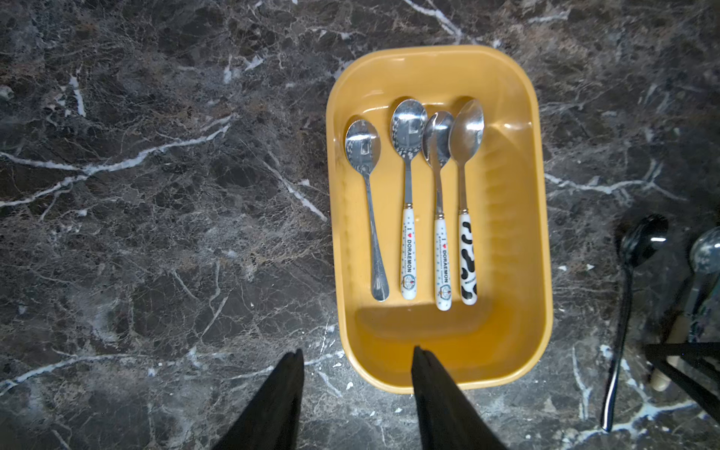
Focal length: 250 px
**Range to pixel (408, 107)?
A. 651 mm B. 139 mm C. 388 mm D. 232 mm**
D. 232 mm

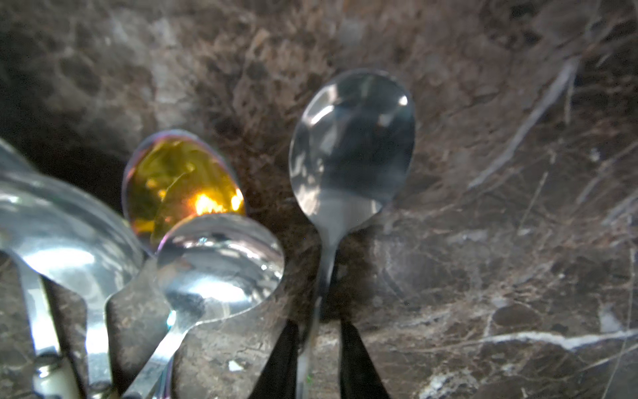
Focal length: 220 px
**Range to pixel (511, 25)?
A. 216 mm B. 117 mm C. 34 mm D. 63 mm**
D. 63 mm

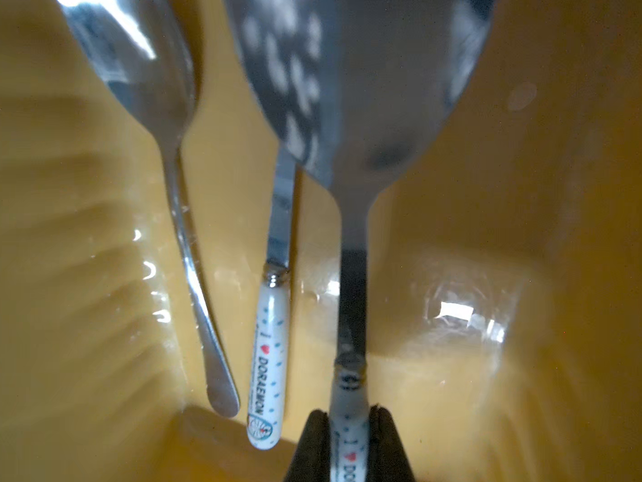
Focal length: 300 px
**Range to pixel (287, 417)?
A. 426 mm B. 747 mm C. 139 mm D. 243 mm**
C. 139 mm

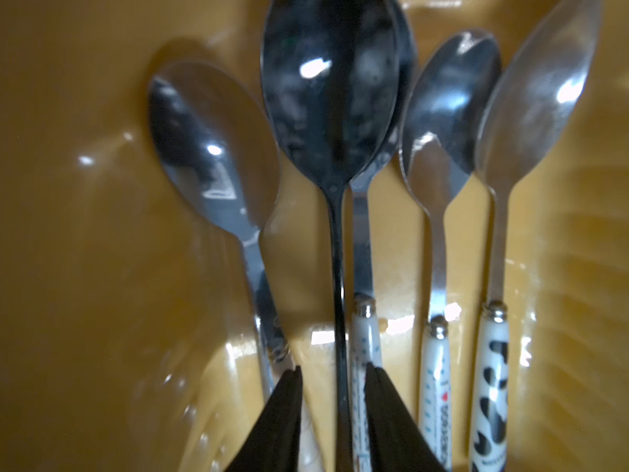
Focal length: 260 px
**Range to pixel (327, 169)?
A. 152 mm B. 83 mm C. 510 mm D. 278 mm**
B. 83 mm

